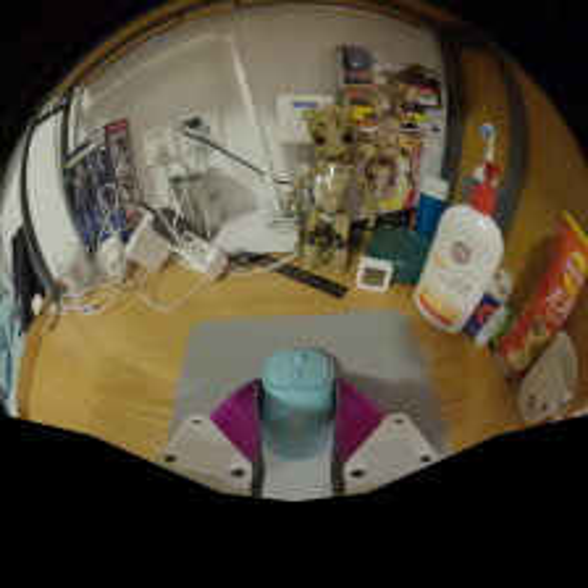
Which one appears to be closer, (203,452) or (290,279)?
(203,452)

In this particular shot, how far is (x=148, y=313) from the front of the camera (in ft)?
0.92

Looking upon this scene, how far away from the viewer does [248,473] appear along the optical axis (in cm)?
6.2

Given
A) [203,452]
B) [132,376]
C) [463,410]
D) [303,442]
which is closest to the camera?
[203,452]

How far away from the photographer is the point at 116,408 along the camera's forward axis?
0.17 meters

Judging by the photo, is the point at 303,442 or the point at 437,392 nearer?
the point at 303,442

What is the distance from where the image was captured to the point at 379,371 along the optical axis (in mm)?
211

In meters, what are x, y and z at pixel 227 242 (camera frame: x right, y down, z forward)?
(-0.110, -0.082, 0.358)

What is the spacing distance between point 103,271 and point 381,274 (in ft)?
1.72

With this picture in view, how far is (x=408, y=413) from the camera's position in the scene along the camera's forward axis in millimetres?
174

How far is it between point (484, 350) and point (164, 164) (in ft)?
2.03

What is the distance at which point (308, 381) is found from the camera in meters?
0.13

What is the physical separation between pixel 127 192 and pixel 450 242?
0.54m

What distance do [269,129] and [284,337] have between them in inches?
13.52

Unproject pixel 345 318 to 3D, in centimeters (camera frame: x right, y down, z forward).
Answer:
(5.9, 3.0, 26.3)

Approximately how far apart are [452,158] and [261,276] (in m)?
0.42

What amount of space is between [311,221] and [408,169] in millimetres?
205

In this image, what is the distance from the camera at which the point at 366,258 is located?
0.28 metres

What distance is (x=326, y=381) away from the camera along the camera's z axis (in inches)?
5.31

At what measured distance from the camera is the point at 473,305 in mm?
192

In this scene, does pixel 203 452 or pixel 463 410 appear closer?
pixel 203 452

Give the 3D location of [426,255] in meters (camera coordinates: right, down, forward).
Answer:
(0.193, -0.055, 0.293)

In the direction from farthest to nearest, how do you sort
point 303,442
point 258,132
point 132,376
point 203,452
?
point 258,132 → point 132,376 → point 303,442 → point 203,452
